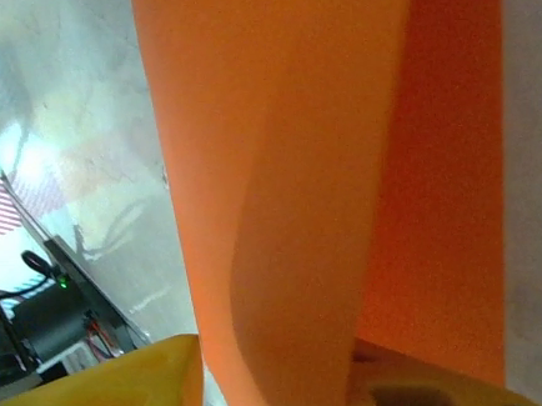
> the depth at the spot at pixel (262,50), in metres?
0.081 m.
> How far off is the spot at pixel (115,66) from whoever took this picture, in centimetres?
16.5 cm.
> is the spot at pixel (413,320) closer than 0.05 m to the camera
No.
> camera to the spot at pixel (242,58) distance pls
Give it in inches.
3.4 in.
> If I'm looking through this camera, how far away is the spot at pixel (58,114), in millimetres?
259 mm.
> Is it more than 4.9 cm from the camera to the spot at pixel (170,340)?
Yes.
